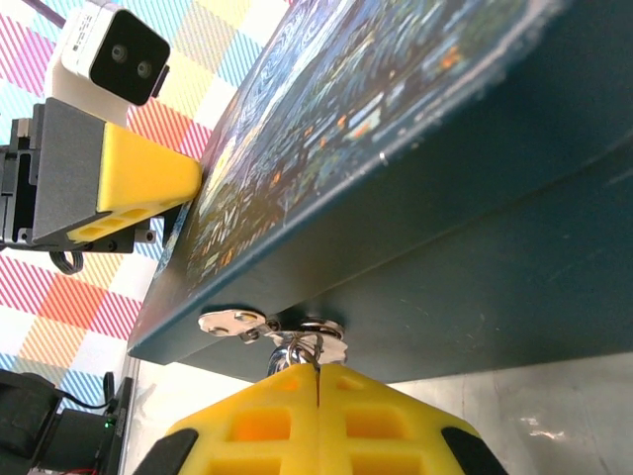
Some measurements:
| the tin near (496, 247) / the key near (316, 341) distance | 53 mm |
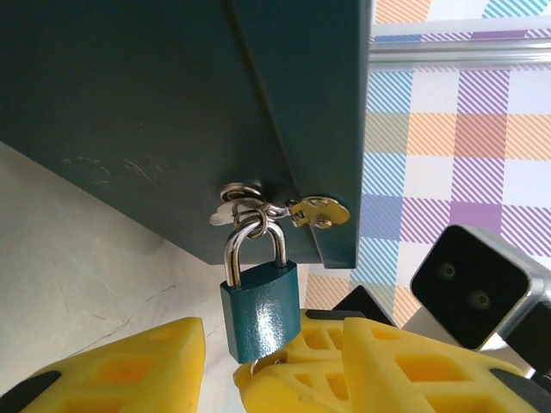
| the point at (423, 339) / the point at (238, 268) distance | 50 mm |
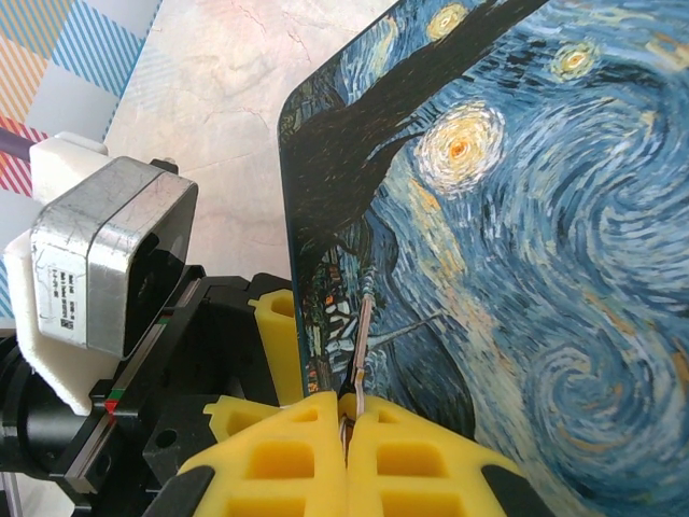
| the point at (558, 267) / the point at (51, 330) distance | 119 mm |
